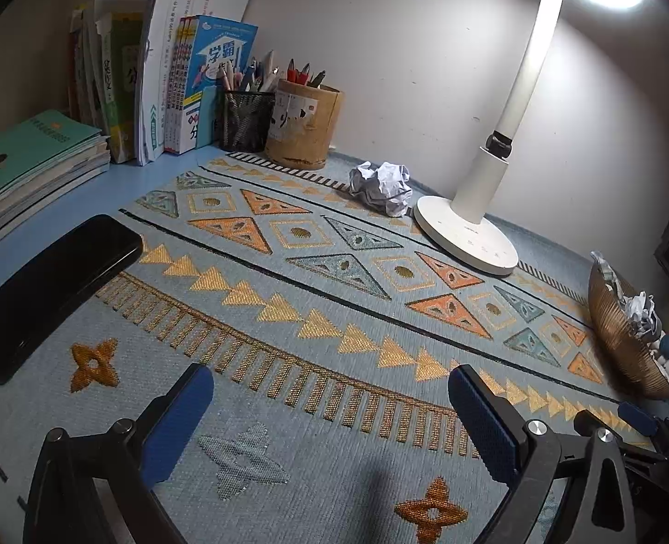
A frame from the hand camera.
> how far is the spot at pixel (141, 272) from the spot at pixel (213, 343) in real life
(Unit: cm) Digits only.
8.4
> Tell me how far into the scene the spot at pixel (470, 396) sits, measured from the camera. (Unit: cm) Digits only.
8.8
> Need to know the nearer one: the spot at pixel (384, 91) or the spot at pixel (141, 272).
spot at pixel (141, 272)
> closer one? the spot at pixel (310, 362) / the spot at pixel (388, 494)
spot at pixel (388, 494)
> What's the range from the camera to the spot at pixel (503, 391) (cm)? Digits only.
17.2
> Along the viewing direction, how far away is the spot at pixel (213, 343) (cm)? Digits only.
14.9
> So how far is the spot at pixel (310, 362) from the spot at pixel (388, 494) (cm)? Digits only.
8.7
